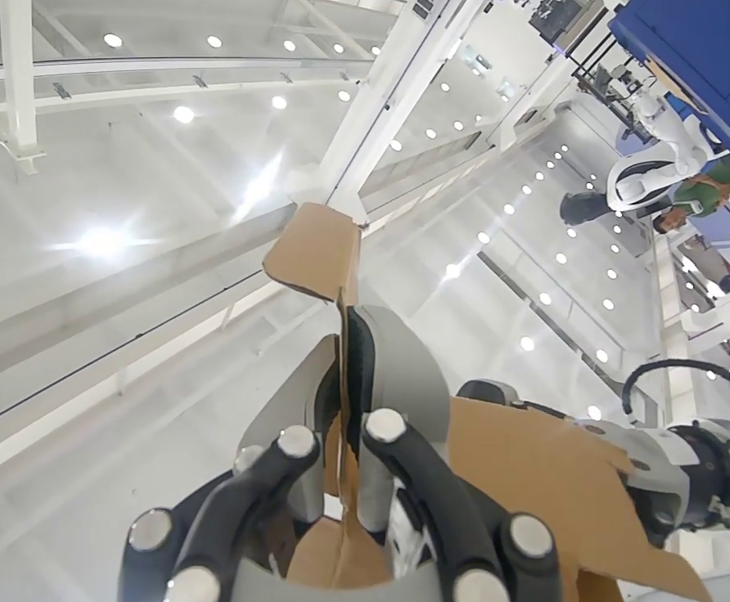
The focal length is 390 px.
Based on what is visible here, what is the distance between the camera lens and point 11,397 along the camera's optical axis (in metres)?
3.33

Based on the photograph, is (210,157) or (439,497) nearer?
(439,497)

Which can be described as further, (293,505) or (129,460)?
(129,460)

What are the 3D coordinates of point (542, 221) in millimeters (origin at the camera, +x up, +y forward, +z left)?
(1359, 7207, -3129)

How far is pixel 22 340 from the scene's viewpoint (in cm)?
348.3

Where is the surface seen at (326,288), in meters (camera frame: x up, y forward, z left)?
(0.004, 0.123, 0.010)

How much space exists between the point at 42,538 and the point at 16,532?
252 millimetres

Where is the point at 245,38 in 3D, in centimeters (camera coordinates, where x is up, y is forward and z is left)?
(382.4, 580.1, 168.9)

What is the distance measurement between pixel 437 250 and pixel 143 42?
484.1cm

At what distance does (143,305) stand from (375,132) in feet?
11.94

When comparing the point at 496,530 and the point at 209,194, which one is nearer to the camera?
the point at 496,530

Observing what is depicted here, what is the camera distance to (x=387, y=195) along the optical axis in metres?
6.46

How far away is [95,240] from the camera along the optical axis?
12.591ft

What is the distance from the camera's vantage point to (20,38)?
270.7cm

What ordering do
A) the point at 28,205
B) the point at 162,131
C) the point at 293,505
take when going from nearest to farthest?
the point at 293,505
the point at 28,205
the point at 162,131

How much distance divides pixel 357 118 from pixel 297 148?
3.005ft

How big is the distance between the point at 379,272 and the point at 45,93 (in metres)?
4.37

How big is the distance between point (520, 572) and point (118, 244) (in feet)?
15.41

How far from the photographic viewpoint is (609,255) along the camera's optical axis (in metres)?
7.21

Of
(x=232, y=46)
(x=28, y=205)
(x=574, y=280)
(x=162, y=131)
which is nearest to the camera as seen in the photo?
(x=28, y=205)

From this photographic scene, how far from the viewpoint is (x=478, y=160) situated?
7.32 m

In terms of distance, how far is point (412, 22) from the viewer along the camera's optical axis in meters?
4.96

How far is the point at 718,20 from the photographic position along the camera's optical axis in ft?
2.72
